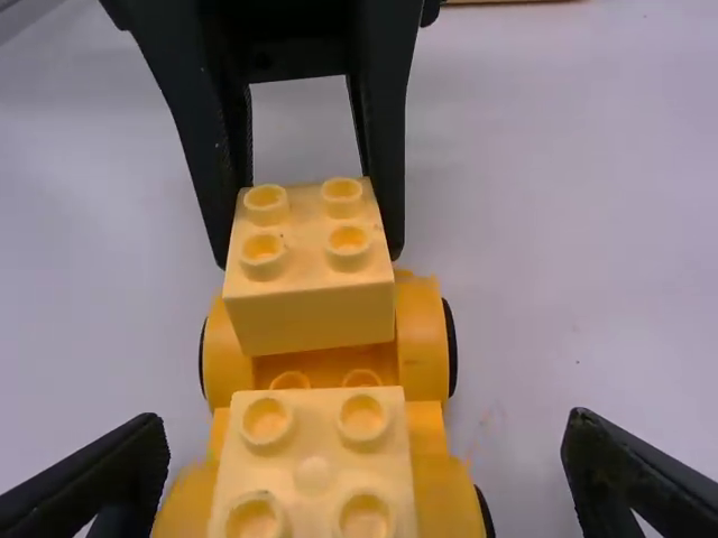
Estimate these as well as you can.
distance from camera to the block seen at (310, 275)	9 centimeters
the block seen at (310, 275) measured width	3 centimeters
